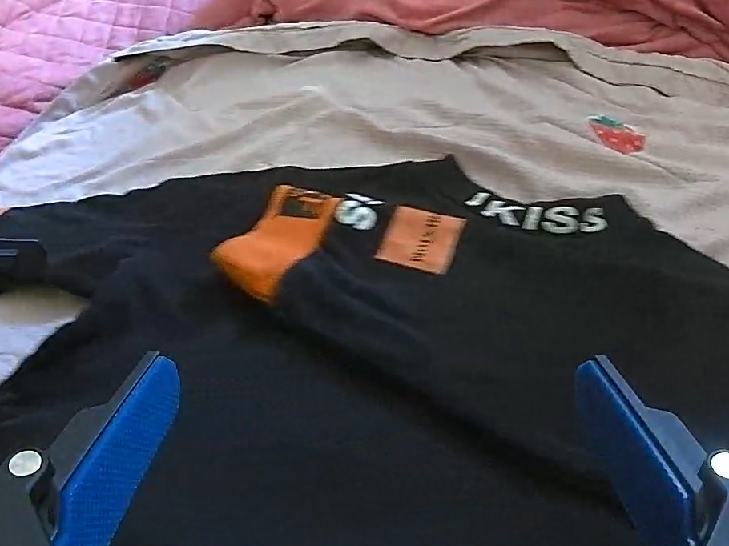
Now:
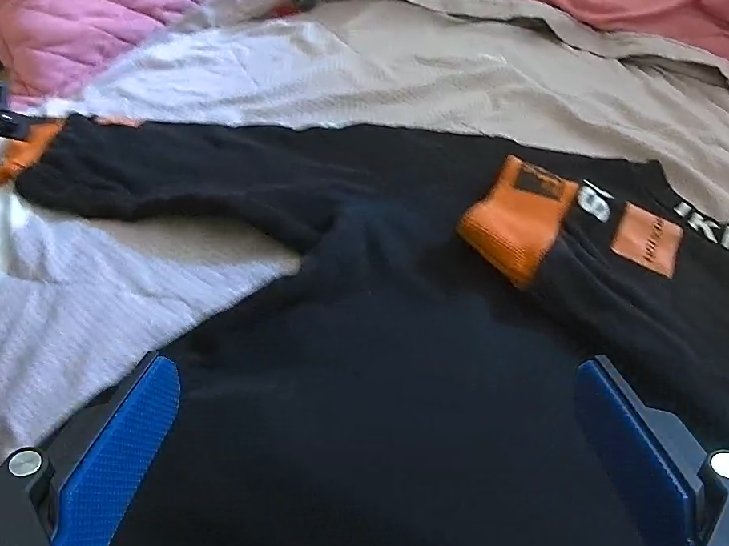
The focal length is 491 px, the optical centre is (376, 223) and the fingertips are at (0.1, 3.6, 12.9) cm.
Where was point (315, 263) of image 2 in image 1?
[92, 312]
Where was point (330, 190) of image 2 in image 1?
[122, 246]
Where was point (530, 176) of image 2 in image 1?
[294, 200]
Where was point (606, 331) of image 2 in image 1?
[339, 340]
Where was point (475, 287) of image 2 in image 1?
[232, 313]
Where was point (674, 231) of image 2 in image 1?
[453, 225]
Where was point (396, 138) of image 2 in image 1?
[192, 188]
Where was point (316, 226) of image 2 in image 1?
[104, 279]
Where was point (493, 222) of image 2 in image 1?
[240, 253]
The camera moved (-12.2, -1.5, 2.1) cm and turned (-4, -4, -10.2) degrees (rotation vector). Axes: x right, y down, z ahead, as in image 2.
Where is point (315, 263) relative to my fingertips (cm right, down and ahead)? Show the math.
In image 1: (92, 312)
Lens distortion: too large to triangulate
Depth ≈ 23.8 cm
Right of the camera = (x - centre x) * depth / focal length = (315 - 376) * 23.8 / 491 = -3.0 cm
Down from the camera = (y - centre y) * depth / focal length = (263 - 223) * 23.8 / 491 = 1.9 cm
Offset = (right, down, depth) - fingertips = (-3.0, 1.9, 23.8) - (0.1, 3.6, 12.9) = (-3.1, -1.7, 10.9) cm
Between the fingers? no
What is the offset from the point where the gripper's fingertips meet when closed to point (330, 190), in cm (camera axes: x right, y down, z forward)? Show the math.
In image 1: (122, 246)
Lens distortion: too large to triangulate
Depth ≈ 29.4 cm
Right of the camera = (x - centre x) * depth / focal length = (330 - 376) * 29.4 / 491 = -2.8 cm
Down from the camera = (y - centre y) * depth / focal length = (190 - 223) * 29.4 / 491 = -2.0 cm
Offset = (right, down, depth) - fingertips = (-2.8, -2.0, 29.4) - (0.1, 3.6, 12.9) = (-2.9, -5.6, 16.5) cm
Between the fingers? no
